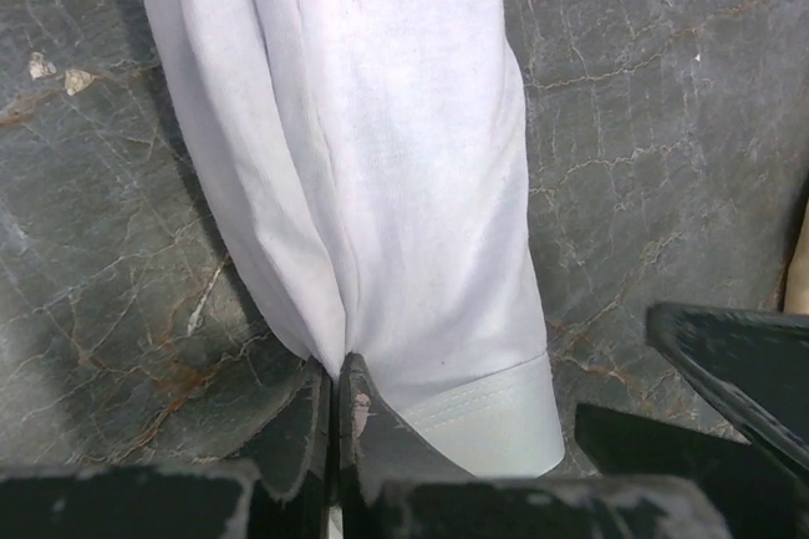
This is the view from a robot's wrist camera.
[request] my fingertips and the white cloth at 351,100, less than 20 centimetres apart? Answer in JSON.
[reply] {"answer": true}
